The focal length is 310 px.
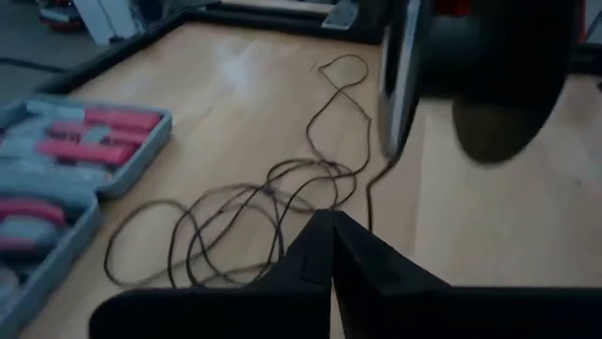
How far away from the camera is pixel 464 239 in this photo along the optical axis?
0.258 m

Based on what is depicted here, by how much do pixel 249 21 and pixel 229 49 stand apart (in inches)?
3.91

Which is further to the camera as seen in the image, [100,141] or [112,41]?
[112,41]

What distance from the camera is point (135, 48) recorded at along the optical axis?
1.692 feet

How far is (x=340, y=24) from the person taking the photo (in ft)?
1.782

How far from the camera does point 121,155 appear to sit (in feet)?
0.972

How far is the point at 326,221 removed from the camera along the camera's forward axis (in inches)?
3.68

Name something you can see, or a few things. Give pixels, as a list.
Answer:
- cord (247, 202)

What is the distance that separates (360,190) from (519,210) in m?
0.146

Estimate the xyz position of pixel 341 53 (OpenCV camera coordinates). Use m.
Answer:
(0.065, -0.200, 0.512)

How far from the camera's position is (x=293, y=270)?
0.064m

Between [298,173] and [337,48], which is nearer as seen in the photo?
[298,173]

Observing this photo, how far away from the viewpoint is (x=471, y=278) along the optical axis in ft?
0.767

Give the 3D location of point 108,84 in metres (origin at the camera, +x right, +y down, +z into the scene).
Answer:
(-0.285, -0.129, 0.442)

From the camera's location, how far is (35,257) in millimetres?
226

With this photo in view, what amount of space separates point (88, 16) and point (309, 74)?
8.705ft

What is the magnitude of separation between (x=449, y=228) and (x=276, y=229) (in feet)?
0.497

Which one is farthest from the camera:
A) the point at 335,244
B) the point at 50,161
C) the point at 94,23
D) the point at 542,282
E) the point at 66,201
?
the point at 94,23
